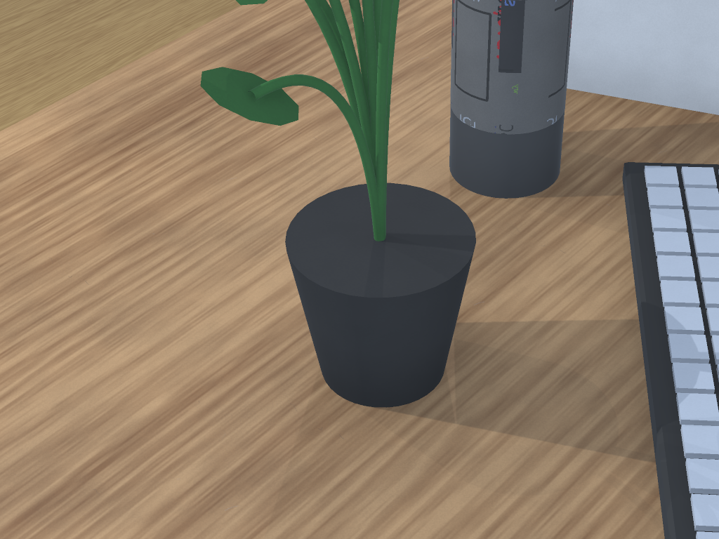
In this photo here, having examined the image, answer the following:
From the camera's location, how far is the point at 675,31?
2.474 feet

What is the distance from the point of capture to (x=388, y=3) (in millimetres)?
475

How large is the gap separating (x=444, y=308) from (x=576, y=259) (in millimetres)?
136

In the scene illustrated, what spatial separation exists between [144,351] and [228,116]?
205mm

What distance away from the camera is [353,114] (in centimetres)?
51.7

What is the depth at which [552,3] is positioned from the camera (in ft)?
2.136

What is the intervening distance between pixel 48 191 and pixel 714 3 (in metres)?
0.374

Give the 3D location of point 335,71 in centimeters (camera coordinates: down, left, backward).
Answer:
(-12.0, 1.4, -82.4)

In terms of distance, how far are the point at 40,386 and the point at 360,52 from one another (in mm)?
217

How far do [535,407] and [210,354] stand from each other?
0.150m

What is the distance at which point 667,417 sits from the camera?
1.857 ft

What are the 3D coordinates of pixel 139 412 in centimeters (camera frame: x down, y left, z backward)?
(6.3, 9.7, -59.6)

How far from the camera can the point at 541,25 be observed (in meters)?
0.655

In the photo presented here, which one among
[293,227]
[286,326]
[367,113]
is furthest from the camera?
[286,326]

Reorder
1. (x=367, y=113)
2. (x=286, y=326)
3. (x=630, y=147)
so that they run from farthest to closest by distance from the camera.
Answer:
(x=630, y=147) → (x=286, y=326) → (x=367, y=113)

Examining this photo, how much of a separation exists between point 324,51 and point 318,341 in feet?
1.014

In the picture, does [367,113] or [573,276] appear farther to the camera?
[573,276]

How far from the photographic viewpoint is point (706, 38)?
750 millimetres

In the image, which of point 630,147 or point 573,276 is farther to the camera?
point 630,147

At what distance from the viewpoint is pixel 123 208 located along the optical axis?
71.8 centimetres

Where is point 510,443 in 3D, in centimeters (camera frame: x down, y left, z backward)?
(7.4, -6.4, -57.6)

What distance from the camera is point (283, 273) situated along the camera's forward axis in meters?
0.671
